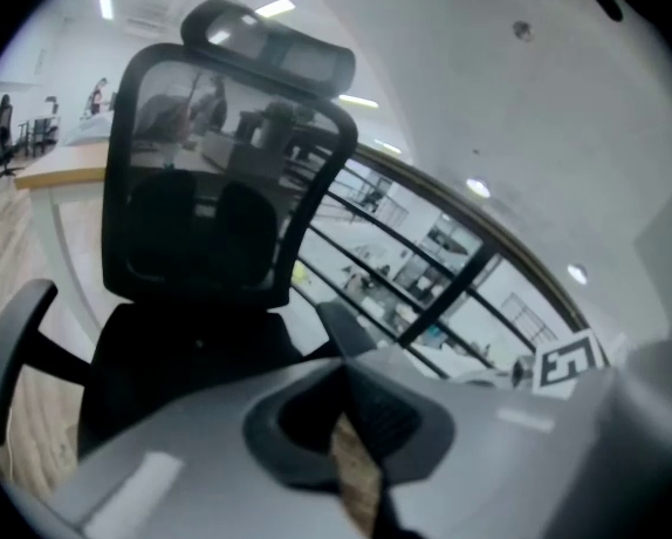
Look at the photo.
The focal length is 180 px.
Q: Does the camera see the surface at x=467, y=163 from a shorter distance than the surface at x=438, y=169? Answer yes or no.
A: yes
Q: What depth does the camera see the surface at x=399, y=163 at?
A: 525mm
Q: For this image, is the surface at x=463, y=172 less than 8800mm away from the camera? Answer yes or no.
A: yes
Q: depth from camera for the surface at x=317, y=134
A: 326mm
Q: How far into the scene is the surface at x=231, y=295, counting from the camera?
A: 398mm
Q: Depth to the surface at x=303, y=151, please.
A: 334mm
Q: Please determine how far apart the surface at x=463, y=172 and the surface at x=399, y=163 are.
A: 4895mm
